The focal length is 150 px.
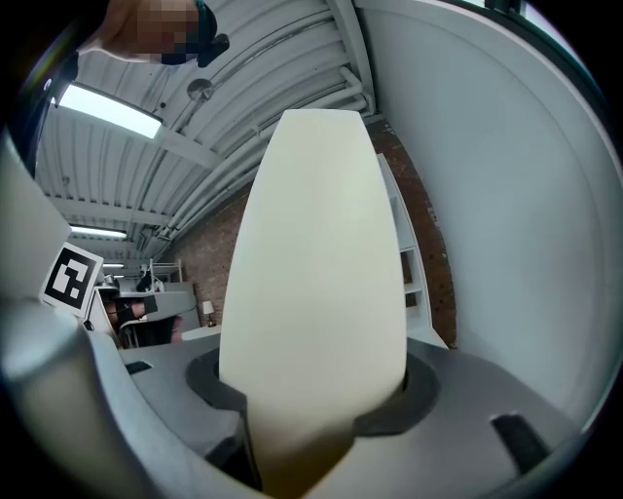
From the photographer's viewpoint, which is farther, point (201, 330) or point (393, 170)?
point (201, 330)

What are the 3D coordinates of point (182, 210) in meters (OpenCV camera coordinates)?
(-1.971, -0.616, 1.764)

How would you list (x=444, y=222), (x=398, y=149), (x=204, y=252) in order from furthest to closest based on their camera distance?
(x=204, y=252)
(x=398, y=149)
(x=444, y=222)

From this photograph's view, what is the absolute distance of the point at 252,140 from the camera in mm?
1175

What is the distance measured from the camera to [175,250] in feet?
8.712

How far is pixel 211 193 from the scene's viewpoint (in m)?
1.682

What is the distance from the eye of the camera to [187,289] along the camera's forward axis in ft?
6.577

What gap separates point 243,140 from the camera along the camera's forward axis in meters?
1.455

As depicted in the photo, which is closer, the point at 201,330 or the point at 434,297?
the point at 434,297

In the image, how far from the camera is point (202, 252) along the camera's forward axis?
6.907 feet

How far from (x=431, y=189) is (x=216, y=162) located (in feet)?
7.530

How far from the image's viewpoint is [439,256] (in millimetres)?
945

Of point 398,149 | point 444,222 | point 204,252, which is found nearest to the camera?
point 444,222

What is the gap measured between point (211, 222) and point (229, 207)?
18.46 inches

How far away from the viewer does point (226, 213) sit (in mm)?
1926

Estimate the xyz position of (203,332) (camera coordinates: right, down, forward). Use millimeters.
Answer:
(-1483, 1126, 1589)

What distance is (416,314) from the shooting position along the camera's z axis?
2.804ft

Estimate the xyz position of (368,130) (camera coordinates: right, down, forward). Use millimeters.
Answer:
(588, -1262, 1232)

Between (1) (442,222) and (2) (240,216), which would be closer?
(1) (442,222)

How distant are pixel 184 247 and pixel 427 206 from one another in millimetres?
3848

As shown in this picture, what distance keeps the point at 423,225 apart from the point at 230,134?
7.292 ft

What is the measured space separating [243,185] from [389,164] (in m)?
1.800

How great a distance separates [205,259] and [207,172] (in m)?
1.335
